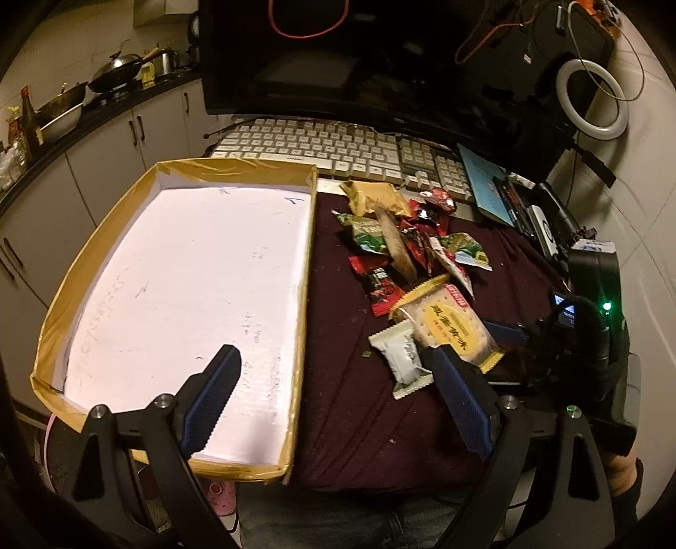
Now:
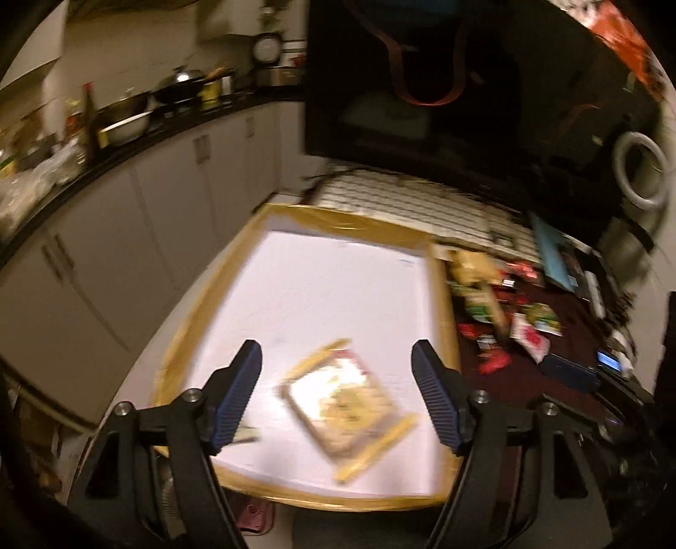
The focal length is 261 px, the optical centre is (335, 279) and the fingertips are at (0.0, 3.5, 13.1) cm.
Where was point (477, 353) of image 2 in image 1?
[369, 290]
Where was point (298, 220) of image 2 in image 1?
[184, 174]
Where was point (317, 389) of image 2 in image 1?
[175, 336]
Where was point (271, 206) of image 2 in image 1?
[158, 164]
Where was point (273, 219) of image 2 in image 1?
[161, 178]
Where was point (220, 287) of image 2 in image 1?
[98, 249]
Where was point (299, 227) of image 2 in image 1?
[187, 181]
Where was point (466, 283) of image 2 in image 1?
[360, 214]
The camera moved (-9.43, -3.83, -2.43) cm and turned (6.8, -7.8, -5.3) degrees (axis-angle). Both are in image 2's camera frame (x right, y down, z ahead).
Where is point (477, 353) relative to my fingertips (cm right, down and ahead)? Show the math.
Same point in image 1: (369, 290)
Lens distortion: too large to triangulate
Depth by eye ≈ 24.7 cm
Right of the camera ≈ 15.5 cm
Down from the camera ≈ 8.1 cm
Offset = (right, down, depth) − fingertips = (15.5, 8.1, 24.7) − (0.0, 3.5, 13.1) = (15.5, 4.6, 11.6) cm
Would closing now pinch that exact spot? no
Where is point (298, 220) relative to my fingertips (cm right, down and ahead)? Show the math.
Same point in image 1: (184, 174)
Lens distortion: too large to triangulate
Depth by eye ≈ 34.3 cm
Right of the camera ≈ -5.1 cm
Down from the camera ≈ -7.9 cm
Offset = (right, down, depth) − fingertips = (-5.1, -7.9, 34.3) − (0.0, 3.5, 13.1) = (-5.1, -11.4, 21.2) cm
Would closing now pinch that exact spot? no
